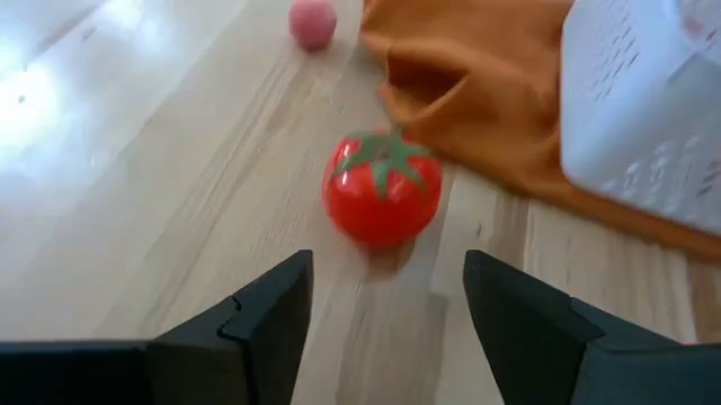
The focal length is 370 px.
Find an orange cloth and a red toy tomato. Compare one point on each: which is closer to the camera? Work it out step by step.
Orange cloth: at (466, 52), depth ≈ 21.0 cm
Red toy tomato: at (384, 172), depth ≈ 14.8 cm
Comparison: 14.8 < 21.0
Closer: red toy tomato
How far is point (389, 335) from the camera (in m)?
0.163
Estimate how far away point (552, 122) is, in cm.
22.4
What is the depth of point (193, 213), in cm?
18.3
